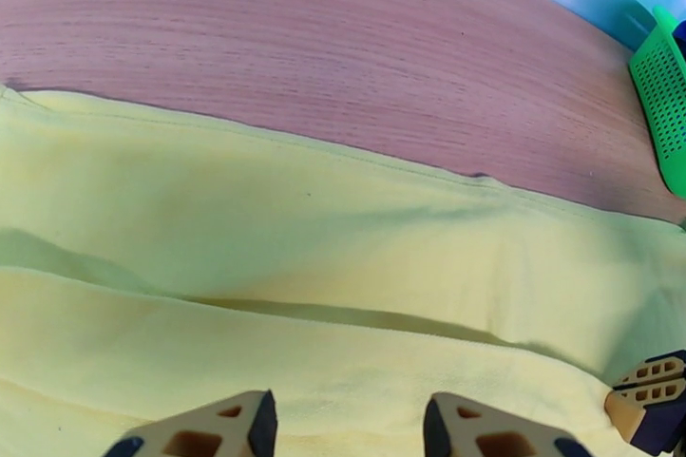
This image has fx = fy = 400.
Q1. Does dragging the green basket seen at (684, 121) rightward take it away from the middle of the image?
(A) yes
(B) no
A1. (A)

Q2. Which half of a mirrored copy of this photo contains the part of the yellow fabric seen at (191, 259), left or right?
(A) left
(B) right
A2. (B)

